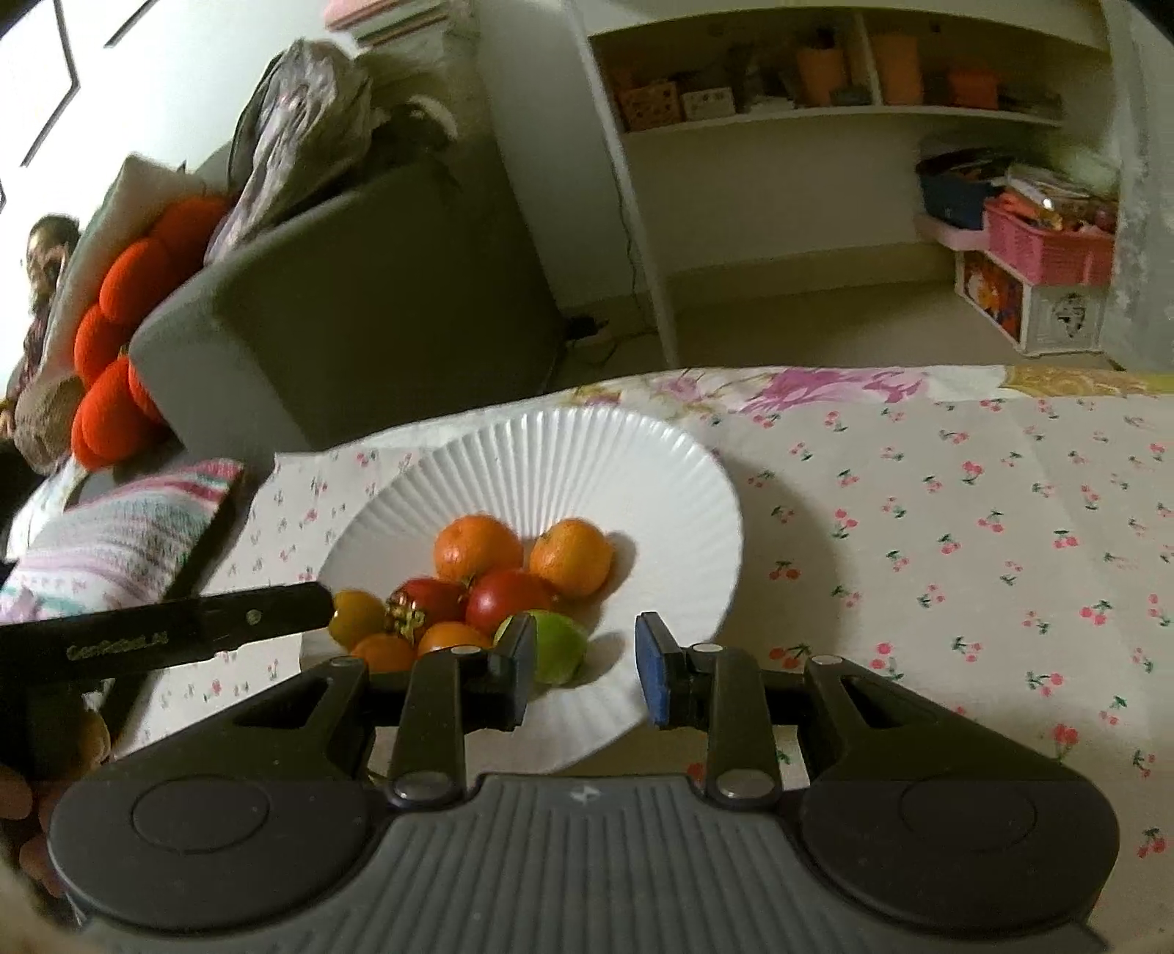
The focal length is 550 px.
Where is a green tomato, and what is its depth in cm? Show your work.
Location: (560, 637)
Edges: (558, 613), (563, 684)
Size in the image = sqrt((563 - 558)^2 + (684 - 613)^2) = 71 px
Real size: about 2.6 cm
Distance from the camera = focal length * real size / size in the image = 550 * 2.6 / 71 = 20.1 cm
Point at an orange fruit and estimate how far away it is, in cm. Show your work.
Location: (572, 555)
Edges: (542, 534), (605, 580)
Size in the image = sqrt((605 - 542)^2 + (580 - 534)^2) = 78 px
Real size: about 3.4 cm
Distance from the camera = focal length * real size / size in the image = 550 * 3.4 / 78 = 24.0 cm
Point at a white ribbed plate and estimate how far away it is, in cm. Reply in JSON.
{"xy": [625, 472], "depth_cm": 26.9}
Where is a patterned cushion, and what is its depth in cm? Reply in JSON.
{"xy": [116, 551], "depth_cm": 33.6}
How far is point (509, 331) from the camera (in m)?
0.84
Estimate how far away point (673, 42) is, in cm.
75.7
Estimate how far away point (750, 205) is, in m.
1.00
